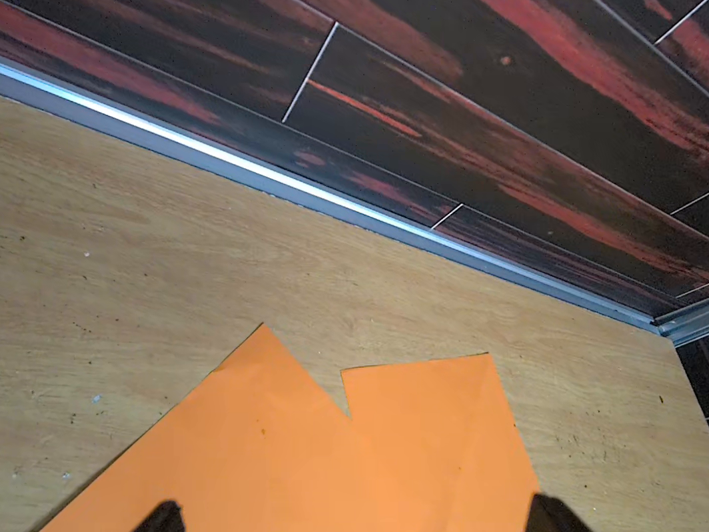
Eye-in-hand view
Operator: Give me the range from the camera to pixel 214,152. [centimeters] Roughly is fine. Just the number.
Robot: 42
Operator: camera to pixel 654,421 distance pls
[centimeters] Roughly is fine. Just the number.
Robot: 59
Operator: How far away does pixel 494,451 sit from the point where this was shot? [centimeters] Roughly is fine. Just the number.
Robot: 42
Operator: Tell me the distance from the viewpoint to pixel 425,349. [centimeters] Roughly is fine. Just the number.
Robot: 44
